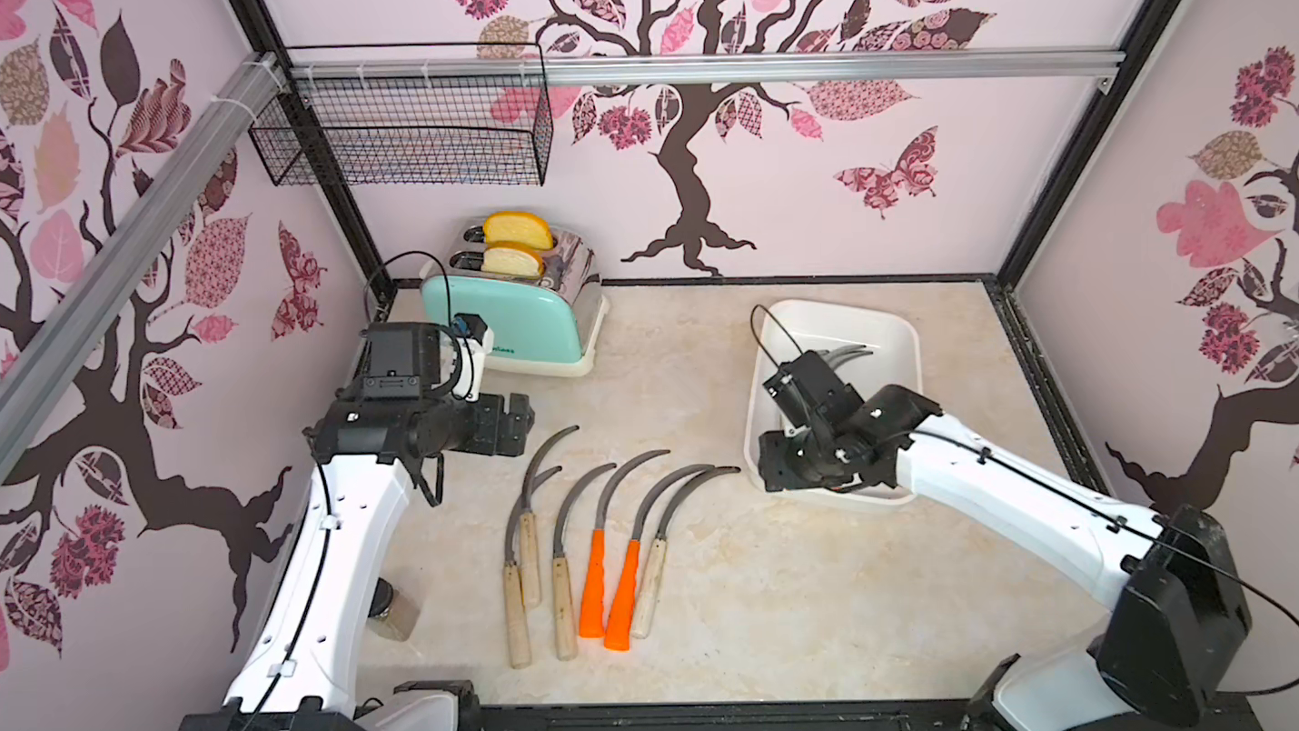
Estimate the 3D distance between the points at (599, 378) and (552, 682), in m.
0.46
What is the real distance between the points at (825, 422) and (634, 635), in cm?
40.5
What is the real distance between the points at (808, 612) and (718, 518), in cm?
16.9
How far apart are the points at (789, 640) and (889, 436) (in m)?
0.41
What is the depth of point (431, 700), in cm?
62.5
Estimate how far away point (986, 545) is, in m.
0.91
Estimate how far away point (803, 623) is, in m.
0.85
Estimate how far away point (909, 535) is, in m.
0.91
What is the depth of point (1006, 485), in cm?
50.7
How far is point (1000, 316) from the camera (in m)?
1.20
